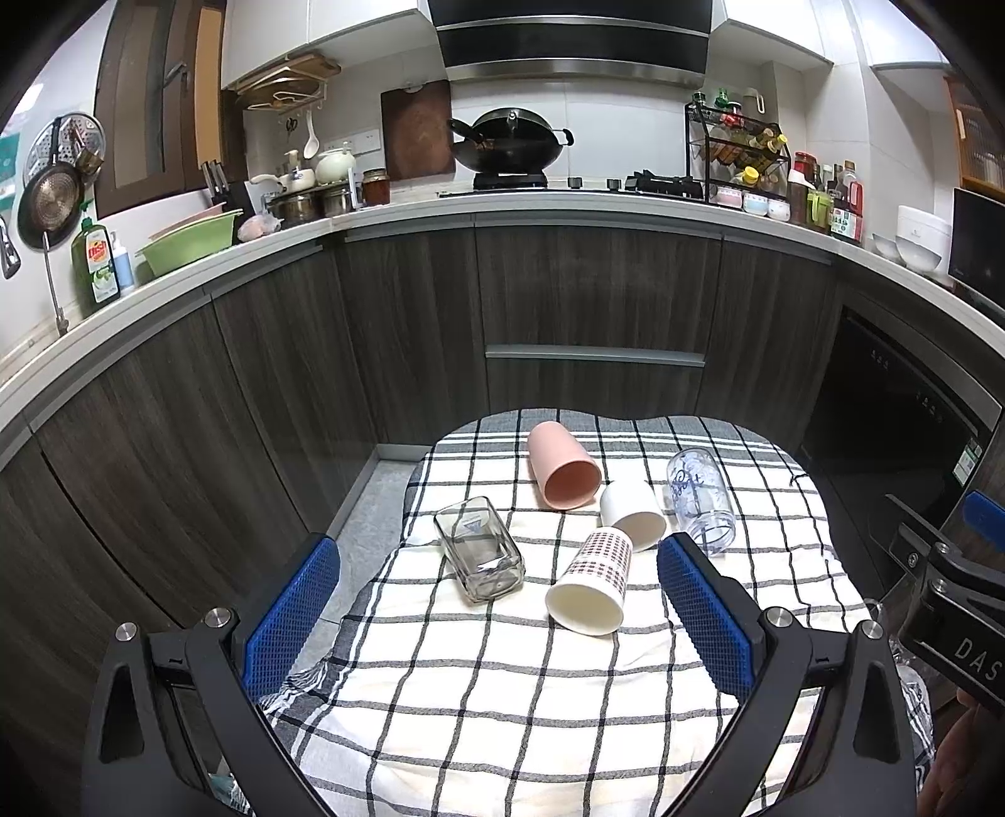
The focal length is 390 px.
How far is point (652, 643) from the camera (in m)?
0.30
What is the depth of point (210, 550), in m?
0.52
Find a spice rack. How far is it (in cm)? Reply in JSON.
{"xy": [696, 134], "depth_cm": 94.3}
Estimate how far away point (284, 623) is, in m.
0.07
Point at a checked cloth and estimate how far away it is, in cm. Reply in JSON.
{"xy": [438, 704], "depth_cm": 26.8}
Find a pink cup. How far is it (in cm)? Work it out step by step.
Position in the image: (573, 469)
Opposite edges: (547, 421), (579, 506)
Size in the image = sqrt((579 - 547)^2 + (506 - 421)^2) = 91 px
Actual size: about 11.8 cm
Depth = focal length * actual size / size in the image = 390 * 11.8 / 91 = 50.6 cm
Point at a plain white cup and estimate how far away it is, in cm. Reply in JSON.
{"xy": [629, 506], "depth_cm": 37.2}
